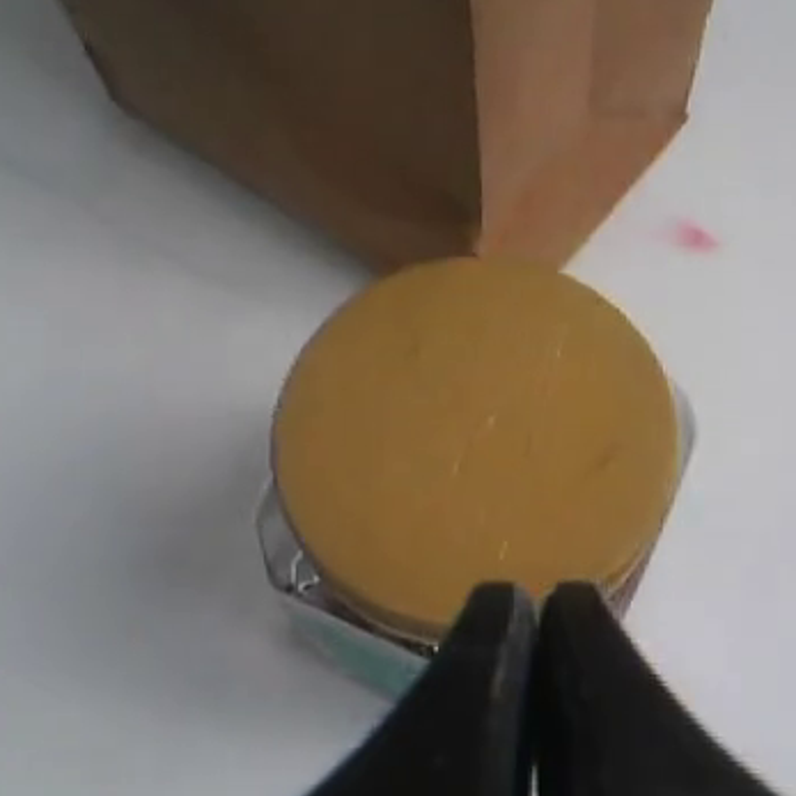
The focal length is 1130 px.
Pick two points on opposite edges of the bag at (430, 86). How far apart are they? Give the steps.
Actual size ≈ 23.5 cm
Edges: (106, 86), (689, 86)
Size in pixels = 689 - 106 = 583 px
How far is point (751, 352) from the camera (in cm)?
44.3
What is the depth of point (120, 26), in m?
0.404
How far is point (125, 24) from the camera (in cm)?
39.9
